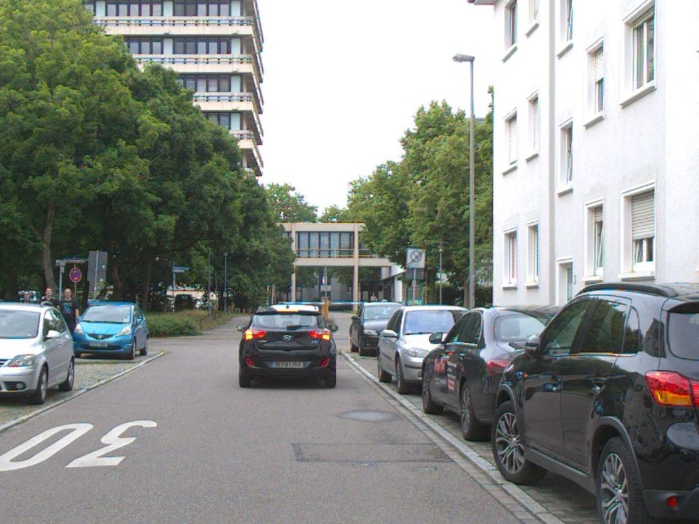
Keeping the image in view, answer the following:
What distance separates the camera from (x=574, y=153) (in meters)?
23.6

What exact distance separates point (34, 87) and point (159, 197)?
757cm

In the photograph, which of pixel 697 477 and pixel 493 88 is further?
pixel 493 88

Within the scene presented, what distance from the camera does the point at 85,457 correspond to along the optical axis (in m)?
10.8

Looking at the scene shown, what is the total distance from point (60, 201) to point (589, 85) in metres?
31.1

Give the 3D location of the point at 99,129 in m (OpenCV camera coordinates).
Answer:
(-12.62, -6.39, 53.77)

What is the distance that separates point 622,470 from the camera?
22.1ft

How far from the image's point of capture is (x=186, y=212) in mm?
52196

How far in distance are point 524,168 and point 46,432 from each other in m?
17.9

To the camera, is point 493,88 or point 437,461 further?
point 493,88

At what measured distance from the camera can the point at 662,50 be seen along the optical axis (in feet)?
60.4

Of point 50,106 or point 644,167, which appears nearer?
point 644,167

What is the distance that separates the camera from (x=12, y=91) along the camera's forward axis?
50512 mm

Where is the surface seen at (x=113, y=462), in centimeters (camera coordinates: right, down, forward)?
(-231, 187, 1035)

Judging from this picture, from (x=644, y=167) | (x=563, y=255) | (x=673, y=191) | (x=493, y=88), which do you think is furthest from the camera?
(x=493, y=88)

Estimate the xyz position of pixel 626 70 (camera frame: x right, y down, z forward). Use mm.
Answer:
(5145, -3391, 20375)

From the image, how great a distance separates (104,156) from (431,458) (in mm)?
42565

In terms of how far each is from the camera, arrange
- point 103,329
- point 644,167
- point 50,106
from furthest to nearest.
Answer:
point 50,106, point 103,329, point 644,167

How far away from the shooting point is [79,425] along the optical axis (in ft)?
45.4

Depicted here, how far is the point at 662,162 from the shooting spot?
18349 millimetres

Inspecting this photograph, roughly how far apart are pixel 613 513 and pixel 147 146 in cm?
4342

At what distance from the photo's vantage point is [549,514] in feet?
25.9

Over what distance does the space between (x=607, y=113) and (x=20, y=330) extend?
11997mm
